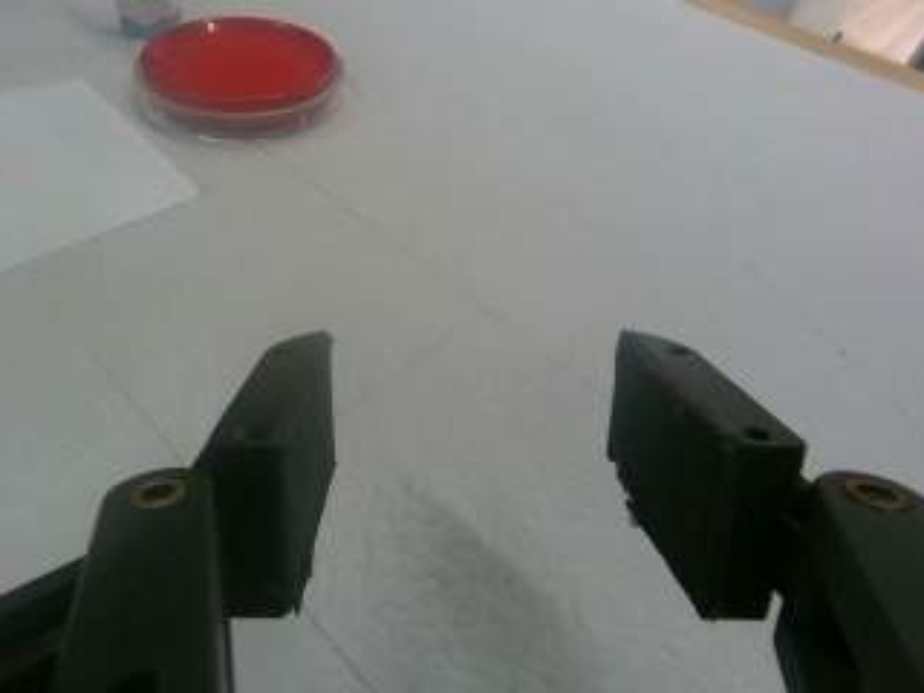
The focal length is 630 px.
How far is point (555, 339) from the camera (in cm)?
17.8
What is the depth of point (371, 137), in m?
0.24
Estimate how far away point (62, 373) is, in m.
0.15
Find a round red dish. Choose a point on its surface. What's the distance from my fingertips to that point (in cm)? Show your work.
Where the fingertips would meet: pixel (467, 393), depth ≈ 11.2 cm
Round red dish: pixel (238, 73), depth ≈ 23.9 cm
Ahead = object depth − fingertip depth = 23.9 − 11.2 = 12.7 cm
Right of the fingertips ≈ -7.7 cm
Down from the fingertips ≈ -11.3 cm
Straight-line distance = √(ahead² + right² + down²) = √(12.7² + (-7.7)² + (-11.3)²) = 18.7 cm
